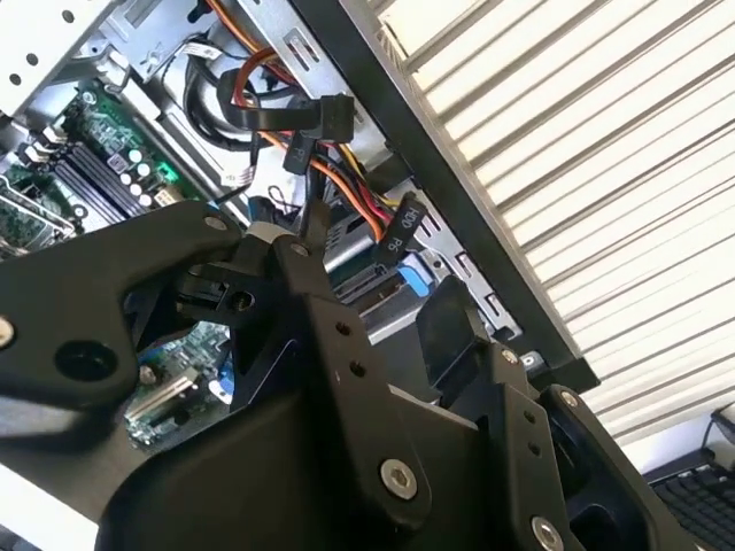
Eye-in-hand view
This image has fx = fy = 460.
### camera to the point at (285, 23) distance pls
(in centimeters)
Roughly 13.5 centimeters.

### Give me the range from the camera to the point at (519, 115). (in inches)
Around 12.0 inches.

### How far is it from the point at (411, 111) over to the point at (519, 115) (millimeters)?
That's roughly 194 millimeters.

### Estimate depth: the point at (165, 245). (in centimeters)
8.9 centimeters, roughly.

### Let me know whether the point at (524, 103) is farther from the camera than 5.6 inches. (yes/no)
Yes.

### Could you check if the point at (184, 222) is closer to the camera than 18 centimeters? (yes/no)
Yes.

